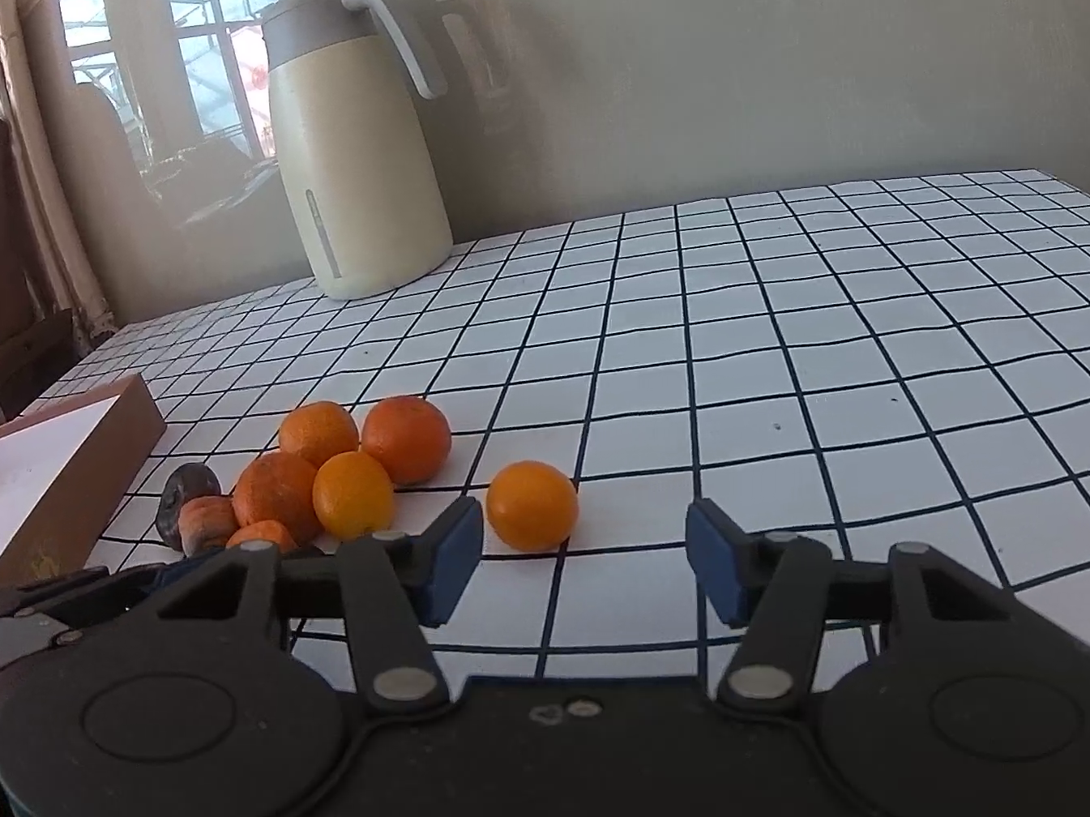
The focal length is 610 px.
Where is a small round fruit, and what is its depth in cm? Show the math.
Pixel: (529, 496)
Edge pixels: (532, 460), (532, 551)
Apparent size = 551 - 460 = 91 px
Actual size ~ 3.1 cm
Distance from the camera = focal length * actual size / apparent size = 610 * 3.1 / 91 = 20.8 cm
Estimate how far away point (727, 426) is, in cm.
24.2
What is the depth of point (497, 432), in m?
0.28
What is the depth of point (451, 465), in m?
0.26
